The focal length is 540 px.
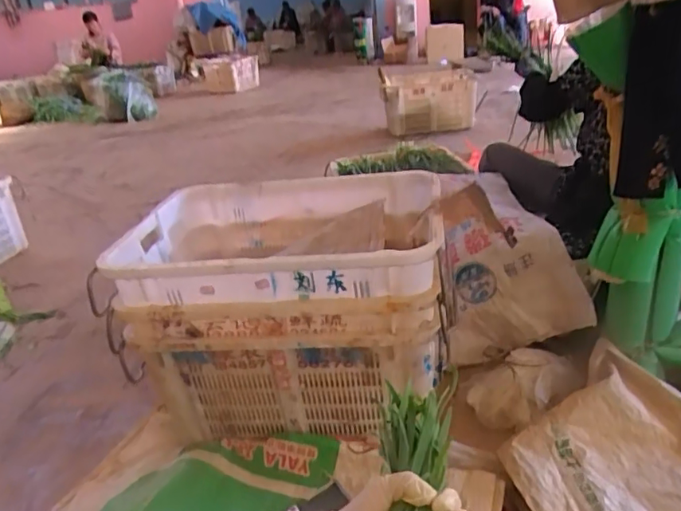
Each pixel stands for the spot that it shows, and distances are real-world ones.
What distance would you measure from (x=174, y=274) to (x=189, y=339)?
0.496 ft

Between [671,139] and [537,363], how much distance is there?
1.934ft

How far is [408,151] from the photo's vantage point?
7.252 feet

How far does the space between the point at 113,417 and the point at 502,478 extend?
1001mm

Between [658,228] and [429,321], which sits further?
[658,228]

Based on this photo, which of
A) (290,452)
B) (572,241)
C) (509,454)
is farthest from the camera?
(572,241)

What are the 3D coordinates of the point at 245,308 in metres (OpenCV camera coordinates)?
(-0.181, 0.103, 1.040)

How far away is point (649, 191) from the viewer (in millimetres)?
1130

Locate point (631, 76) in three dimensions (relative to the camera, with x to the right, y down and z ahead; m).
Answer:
(0.600, -0.369, 1.113)

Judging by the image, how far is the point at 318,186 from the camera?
144.1cm

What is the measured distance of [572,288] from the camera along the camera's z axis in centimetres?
143.5

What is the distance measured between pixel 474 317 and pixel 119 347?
924 millimetres

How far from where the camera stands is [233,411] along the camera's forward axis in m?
1.196

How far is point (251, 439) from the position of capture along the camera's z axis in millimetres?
1215

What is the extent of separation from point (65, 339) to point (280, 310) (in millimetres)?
1175

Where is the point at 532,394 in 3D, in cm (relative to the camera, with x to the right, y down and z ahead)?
(45.7, 33.1, 125.8)

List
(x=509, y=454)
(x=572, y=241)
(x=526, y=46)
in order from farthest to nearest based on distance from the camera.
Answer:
(x=526, y=46), (x=572, y=241), (x=509, y=454)

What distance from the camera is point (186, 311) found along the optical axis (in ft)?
3.452

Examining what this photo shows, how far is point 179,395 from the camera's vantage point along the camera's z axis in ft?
3.985

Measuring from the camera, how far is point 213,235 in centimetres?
144.3

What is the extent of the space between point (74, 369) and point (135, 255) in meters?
0.742

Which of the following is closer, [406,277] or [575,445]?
[406,277]

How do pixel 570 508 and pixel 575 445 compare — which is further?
pixel 575 445
